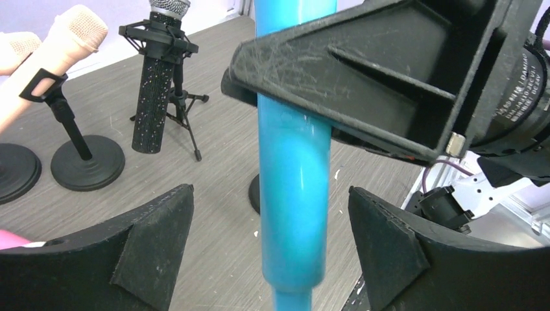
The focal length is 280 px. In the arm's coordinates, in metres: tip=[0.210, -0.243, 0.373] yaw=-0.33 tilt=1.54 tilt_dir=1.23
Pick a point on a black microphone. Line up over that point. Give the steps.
Black microphone: at (157, 78)
Where the gripper would land: (270, 190)
Error right in the image ≈ -0.124 m
Error up in the image ≈ 0.226 m
Image right, in the arm's axes = (cos(yaw), sin(yaw)) = (cos(-0.33), sin(-0.33)) = (0.946, -0.324)
Image up, in the arm's axes = (-sin(yaw), cos(yaw)) = (0.324, 0.946)
Move = error right × image right + error up × image up = -0.124 × (0.946, -0.324) + 0.226 × (0.324, 0.946) = (-0.044, 0.254) m
Target = tip + move = (0.210, -0.243) + (-0.044, 0.254) = (0.166, 0.011) m
Length of the move = √((-0.044)² + 0.254²) = 0.258 m
Already lined up (within 0.02 m)? 0.258 ≥ 0.02, so no
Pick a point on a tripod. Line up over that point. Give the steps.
Tripod: at (180, 95)
Where the gripper would land: (270, 190)
Error right in the image ≈ -0.118 m
Error up in the image ≈ 0.332 m
Image right, in the arm's axes = (cos(yaw), sin(yaw)) = (cos(-0.33), sin(-0.33)) = (0.946, -0.324)
Image up, in the arm's axes = (-sin(yaw), cos(yaw)) = (0.324, 0.946)
Move = error right × image right + error up × image up = -0.118 × (0.946, -0.324) + 0.332 × (0.324, 0.946) = (-0.004, 0.352) m
Target = tip + move = (0.210, -0.243) + (-0.004, 0.352) = (0.206, 0.109) m
Length of the move = √((-0.004)² + 0.352²) = 0.352 m
Already lined up (within 0.02 m)? 0.352 ≥ 0.02, so no
